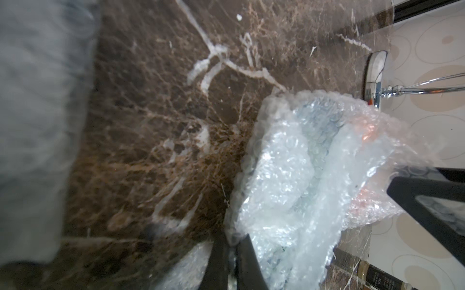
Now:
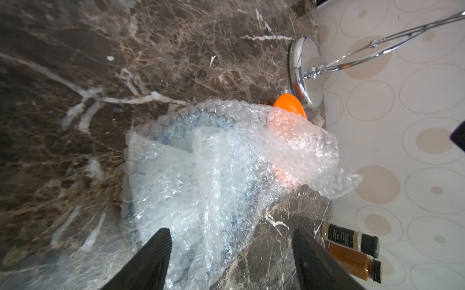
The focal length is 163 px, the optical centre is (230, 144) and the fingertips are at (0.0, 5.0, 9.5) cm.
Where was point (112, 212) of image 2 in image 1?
[208, 195]
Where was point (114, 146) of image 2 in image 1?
[224, 118]
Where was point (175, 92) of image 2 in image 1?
[280, 75]
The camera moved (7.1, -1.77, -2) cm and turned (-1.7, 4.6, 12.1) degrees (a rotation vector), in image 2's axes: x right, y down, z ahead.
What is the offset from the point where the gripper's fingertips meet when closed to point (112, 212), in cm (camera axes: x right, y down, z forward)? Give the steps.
Same point in image 1: (208, 195)
Lens distortion: small
Corrected for the turn = (208, 195) rotated by (1.7, -4.6, -12.1) degrees = (206, 195)
Disparity in x = 206 − 112 = 94 px
Pixels from centre = 206 − 230 = -24 px
Depth = (focal length × move right − pixels from centre × move ahead) / disparity = (163 × 7.1 − (-24) × (-2)) / 94 = (1157.3 − 48) / 94 = 1109.3 / 94 = 11.8 cm
Right of the camera ≈ -8.5 cm
Down from the camera ≈ 4.6 cm
From the fingertips = (right, down, depth) − fingertips = (-8.5, 4.6, 11.8) − (0.0, 5.0, 9.5) = (-8.5, -0.4, 2.3) cm
Would closing now pinch that exact spot? no
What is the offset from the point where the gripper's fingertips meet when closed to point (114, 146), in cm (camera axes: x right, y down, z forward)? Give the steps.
Same point in image 1: (224, 118)
Lens distortion: small
Corrected for the turn = (224, 118) rotated by (1.7, -4.6, -12.1) degrees = (205, 116)
Disparity in x = 205 − 114 = 91 px
Pixels from centre = 205 − 230 = -25 px
Depth = (focal length × move right − pixels from centre × move ahead) / disparity = (163 × 7.1 − (-25) × (-2)) / 91 = (1157.3 − 50) / 91 = 1107.3 / 91 = 12.2 cm
Right of the camera = (x − centre x) × depth / focal length = (114 − 230) × 12.2 / 163 = -8.7 cm
Down from the camera = (y − centre y) × depth / focal length = (146 − 144) × 12.2 / 163 = 0.1 cm
From the fingertips = (right, down, depth) − fingertips = (-8.7, 0.1, 12.2) − (0.0, 5.0, 9.5) = (-8.7, -4.9, 2.7) cm
Would closing now pinch that exact spot? no
